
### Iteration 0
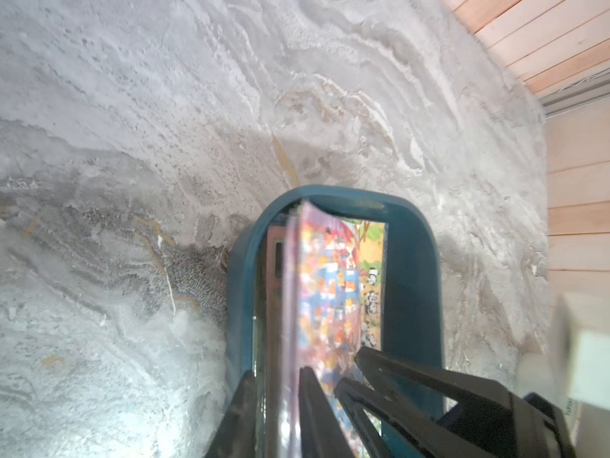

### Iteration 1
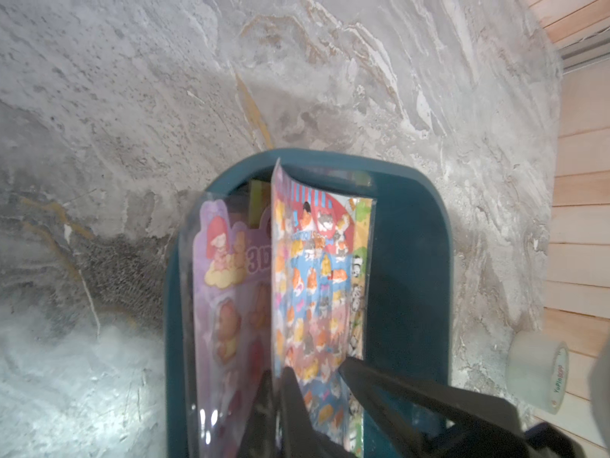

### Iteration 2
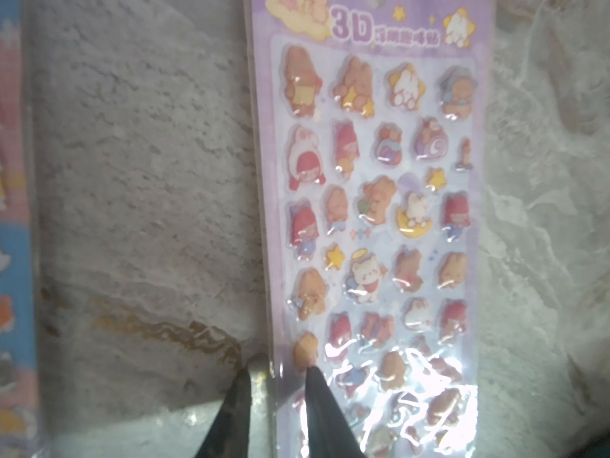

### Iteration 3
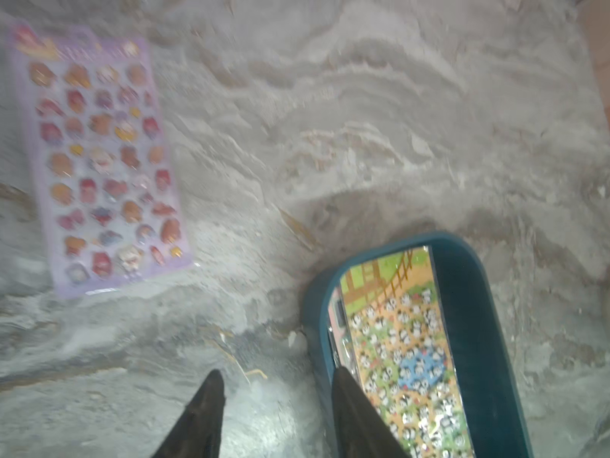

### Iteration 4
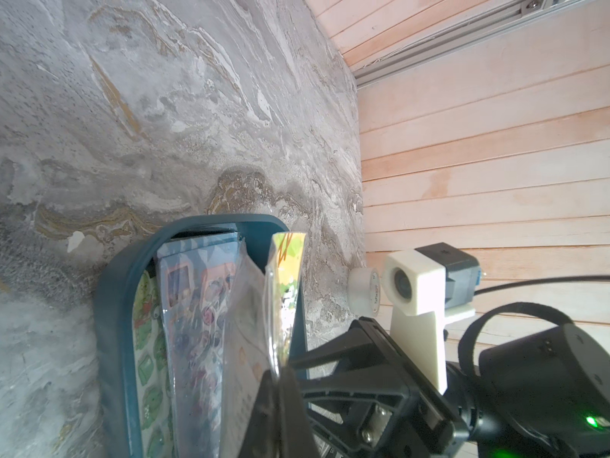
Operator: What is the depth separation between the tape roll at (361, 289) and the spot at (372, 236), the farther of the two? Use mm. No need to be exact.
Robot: Behind the tape roll at (361, 289), at a greater camera distance, sits the spot at (372, 236), by 189 millimeters.
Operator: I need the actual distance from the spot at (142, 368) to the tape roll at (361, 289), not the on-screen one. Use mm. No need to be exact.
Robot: Going straight from the spot at (142, 368) to the tape roll at (361, 289) covers 451 millimeters.
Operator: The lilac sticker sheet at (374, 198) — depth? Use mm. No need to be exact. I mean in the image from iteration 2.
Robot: The lilac sticker sheet at (374, 198) sits 103 millimeters from the camera.
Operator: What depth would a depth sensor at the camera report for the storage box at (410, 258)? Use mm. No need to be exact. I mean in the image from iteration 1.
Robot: Seen from the camera, the storage box at (410, 258) lies at a depth of 175 millimeters.
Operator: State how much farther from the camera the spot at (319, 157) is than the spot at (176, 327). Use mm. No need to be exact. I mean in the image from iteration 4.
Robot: The additional distance from the camera to the spot at (319, 157), beyond the spot at (176, 327), is 302 millimeters.
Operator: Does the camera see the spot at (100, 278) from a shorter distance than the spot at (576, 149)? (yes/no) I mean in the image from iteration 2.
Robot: yes
